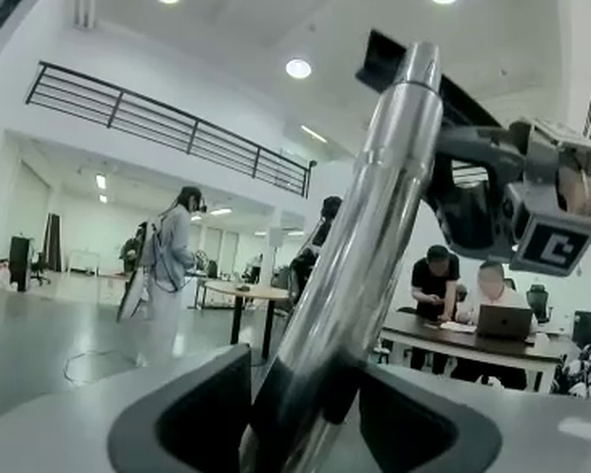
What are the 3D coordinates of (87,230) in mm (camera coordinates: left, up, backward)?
(6334, 151, -6124)

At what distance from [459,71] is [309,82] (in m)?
3.552

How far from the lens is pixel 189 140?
4.439 metres

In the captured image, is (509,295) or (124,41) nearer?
(509,295)

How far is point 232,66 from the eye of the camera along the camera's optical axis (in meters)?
4.835

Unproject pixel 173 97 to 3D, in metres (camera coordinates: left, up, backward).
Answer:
(2.475, 2.789, -4.188)

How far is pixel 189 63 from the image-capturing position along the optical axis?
4396mm

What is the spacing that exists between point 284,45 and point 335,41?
3.637 feet

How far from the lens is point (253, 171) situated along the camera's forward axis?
539.8cm

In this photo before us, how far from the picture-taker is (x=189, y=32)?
152.24 inches

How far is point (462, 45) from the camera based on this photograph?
3520 millimetres

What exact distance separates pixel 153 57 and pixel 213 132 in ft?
6.779

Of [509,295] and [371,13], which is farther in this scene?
[371,13]

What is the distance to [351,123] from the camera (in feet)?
21.784

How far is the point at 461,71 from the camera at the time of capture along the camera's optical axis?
13.615 ft

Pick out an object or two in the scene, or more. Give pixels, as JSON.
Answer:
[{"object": "wand", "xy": [355, 235]}]

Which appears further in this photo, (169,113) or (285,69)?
(285,69)

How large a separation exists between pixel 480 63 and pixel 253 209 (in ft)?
20.684
